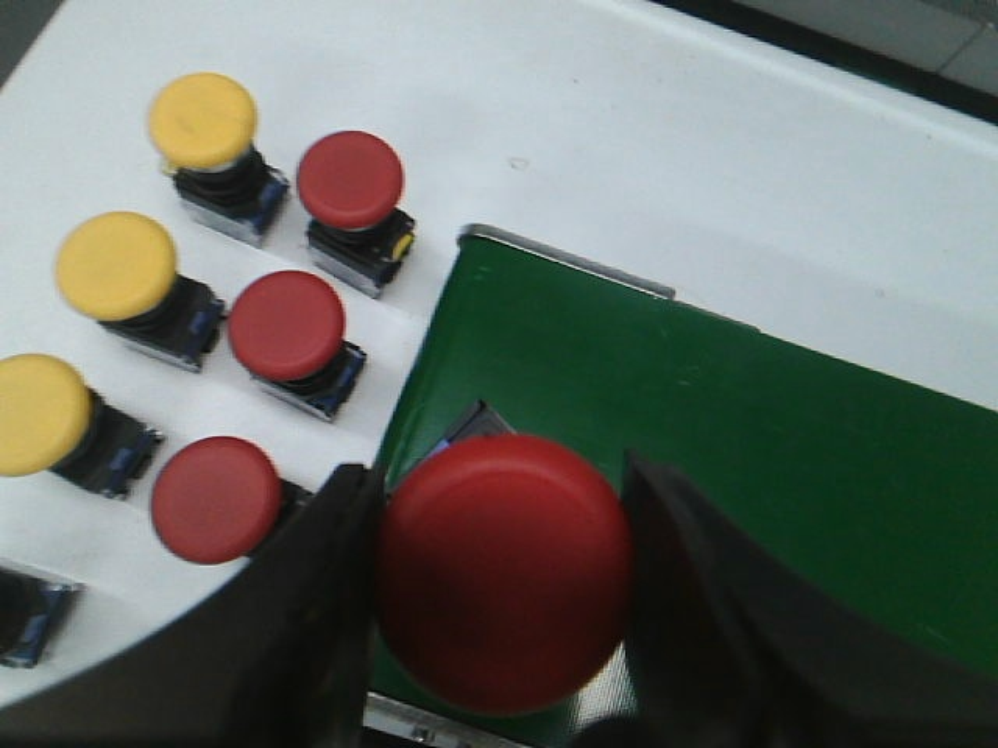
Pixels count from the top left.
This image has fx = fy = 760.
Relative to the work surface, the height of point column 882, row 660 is 250 millimeters.
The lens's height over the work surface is 321 millimeters.
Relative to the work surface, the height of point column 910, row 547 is 70 millimeters.
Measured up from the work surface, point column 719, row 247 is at 0 millimeters.
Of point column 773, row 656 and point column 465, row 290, point column 773, row 656 is higher.
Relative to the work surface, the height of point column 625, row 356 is 70 millimeters.
